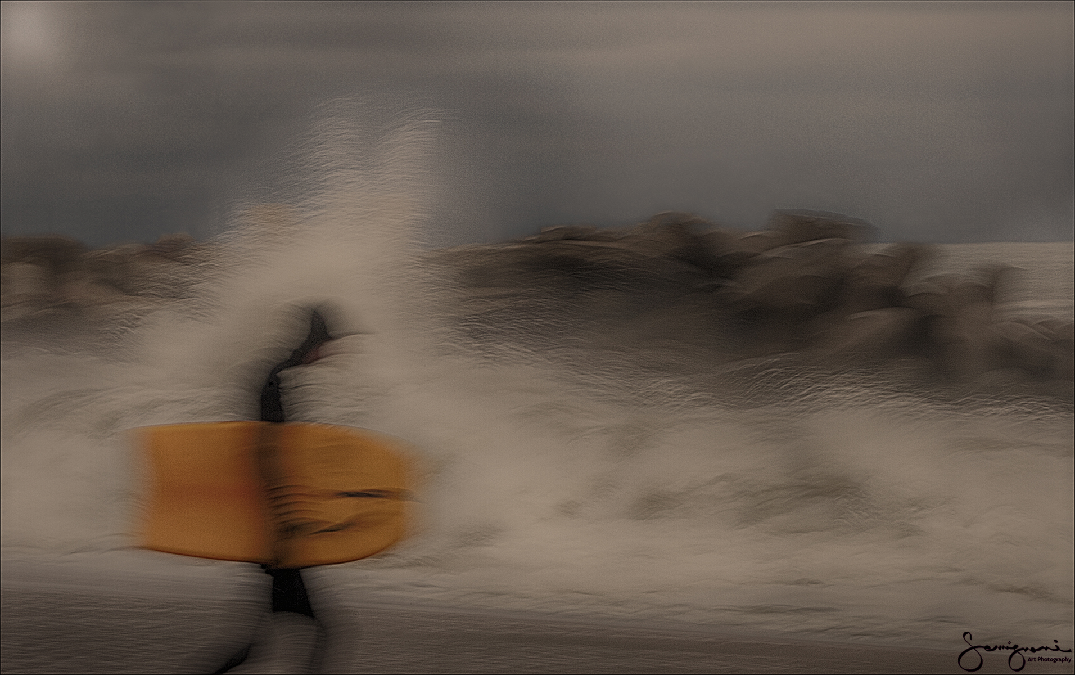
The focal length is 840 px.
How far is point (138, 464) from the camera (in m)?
3.221
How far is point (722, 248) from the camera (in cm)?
320.9
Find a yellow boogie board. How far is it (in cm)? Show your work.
Position in the image: (273, 493)
Edges: (146, 488), (411, 499)
Apparent size = √((411 − 146)² + (499 − 488)²) = 265 px
Actual size ≈ 102.0 cm
Depth = focal length × actual size ÷ apparent size = 840 × 102.0 ÷ 265 = 323.3 cm
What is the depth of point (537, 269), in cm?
323.7
